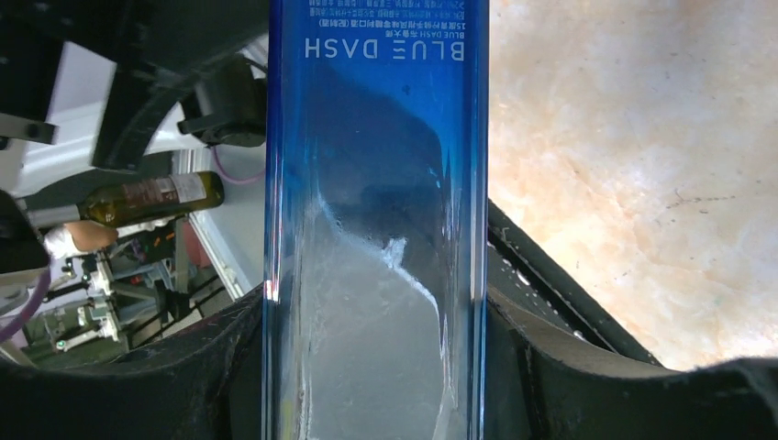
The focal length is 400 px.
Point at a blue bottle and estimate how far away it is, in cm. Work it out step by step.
Pixel: (376, 238)
Edges: (267, 218), (485, 221)
Apparent size = √((485 − 267)² + (221 − 218)²) = 218 px
Real size ≈ 5.7 cm
Distance from the camera = focal length × real size / apparent size = 400 × 5.7 / 218 = 10.5 cm
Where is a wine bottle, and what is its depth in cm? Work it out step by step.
Pixel: (120, 205)
Edges: (122, 184), (129, 225)
Apparent size = √((129 − 122)² + (225 − 184)²) = 42 px
Real size ≈ 6.6 cm
Distance from the camera = focal length × real size / apparent size = 400 × 6.6 / 42 = 62.9 cm
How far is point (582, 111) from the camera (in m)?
0.265
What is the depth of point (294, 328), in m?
0.104
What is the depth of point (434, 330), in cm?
10.5
